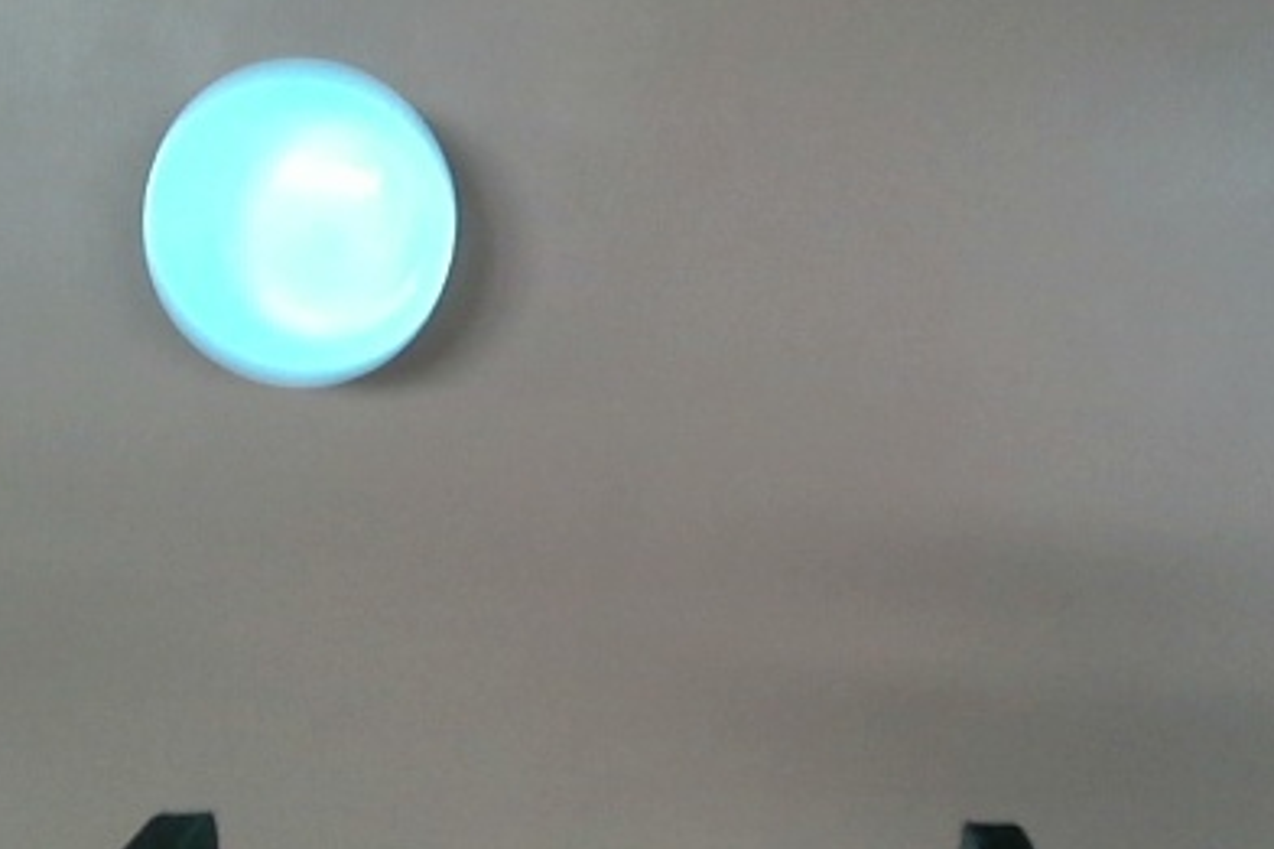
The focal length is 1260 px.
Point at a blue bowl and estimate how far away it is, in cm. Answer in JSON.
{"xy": [300, 219], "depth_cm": 52.4}
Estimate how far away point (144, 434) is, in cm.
53.8
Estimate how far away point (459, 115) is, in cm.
52.7
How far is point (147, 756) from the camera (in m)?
0.553
